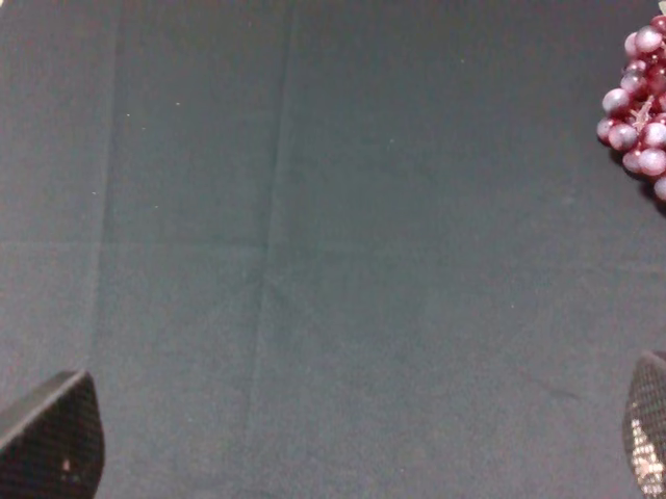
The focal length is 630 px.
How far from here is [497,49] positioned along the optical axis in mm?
524

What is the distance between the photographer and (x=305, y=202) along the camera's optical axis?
0.433 meters

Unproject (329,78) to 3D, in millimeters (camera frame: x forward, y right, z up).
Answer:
(495, -2, 131)

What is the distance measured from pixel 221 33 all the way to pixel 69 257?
8.83 inches

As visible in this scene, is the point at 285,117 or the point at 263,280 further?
the point at 285,117

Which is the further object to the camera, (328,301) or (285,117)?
(285,117)

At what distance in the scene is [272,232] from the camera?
1.373ft

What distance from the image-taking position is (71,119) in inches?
17.99

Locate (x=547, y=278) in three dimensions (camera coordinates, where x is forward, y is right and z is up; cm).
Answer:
(41.4, 14.0, -2.1)

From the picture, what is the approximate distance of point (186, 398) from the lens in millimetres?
358

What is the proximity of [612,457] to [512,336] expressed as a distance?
0.085 m

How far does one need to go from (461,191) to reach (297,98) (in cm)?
14.4

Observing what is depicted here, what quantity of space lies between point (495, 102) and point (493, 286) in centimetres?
16.3

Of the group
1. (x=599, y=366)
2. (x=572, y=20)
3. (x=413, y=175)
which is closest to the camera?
(x=599, y=366)

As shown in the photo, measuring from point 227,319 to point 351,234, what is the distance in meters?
0.100

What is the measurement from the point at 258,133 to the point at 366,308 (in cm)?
15.7

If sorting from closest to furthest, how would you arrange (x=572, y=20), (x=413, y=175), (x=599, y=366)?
1. (x=599, y=366)
2. (x=413, y=175)
3. (x=572, y=20)

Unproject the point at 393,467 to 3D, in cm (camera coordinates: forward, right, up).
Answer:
(34.6, 3.3, -12.0)

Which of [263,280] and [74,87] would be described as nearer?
[263,280]

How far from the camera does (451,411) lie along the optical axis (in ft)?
1.194

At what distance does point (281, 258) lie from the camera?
408mm

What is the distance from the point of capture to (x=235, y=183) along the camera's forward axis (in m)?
0.437

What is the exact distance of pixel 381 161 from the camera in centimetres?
45.6
